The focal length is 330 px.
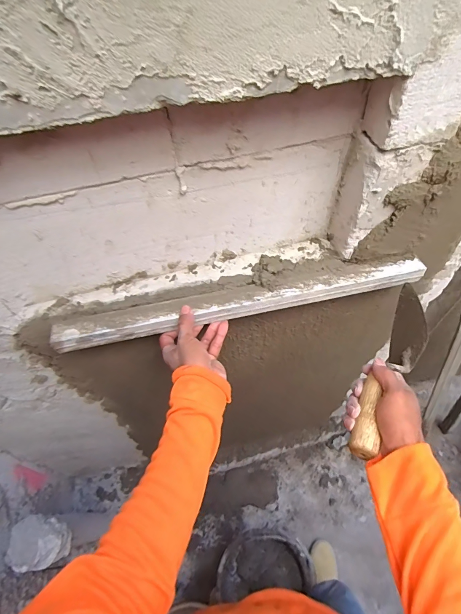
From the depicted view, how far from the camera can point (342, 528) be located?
124.2 cm

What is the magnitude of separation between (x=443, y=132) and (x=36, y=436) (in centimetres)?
103.7

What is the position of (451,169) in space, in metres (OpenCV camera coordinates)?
(0.290, -0.181, 0.436)

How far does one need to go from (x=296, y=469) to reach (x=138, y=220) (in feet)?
4.16

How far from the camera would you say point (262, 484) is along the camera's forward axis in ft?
4.37

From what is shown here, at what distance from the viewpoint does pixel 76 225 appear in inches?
17.05

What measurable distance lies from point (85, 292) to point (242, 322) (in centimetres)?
27.1

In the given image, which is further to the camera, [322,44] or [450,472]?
[450,472]

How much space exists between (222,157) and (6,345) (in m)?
0.47

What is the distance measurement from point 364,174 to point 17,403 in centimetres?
78.4

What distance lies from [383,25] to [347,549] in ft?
4.84

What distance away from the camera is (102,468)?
1.25 m

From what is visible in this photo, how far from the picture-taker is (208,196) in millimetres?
458

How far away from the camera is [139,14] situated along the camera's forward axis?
0.834 feet

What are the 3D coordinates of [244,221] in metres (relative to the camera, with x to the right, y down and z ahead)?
(0.021, -0.132, 0.511)

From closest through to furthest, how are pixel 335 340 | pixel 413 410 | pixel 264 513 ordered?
pixel 413 410
pixel 335 340
pixel 264 513

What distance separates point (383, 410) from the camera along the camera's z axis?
0.40 metres

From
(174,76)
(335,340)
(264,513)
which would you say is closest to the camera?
(174,76)

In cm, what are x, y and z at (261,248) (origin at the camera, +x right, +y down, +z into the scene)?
(5.4, -10.0, 56.7)

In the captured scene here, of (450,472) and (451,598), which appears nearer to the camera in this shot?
(451,598)

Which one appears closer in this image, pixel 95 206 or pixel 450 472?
pixel 95 206

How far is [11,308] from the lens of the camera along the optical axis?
1.673 feet

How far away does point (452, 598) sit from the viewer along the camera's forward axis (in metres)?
0.30
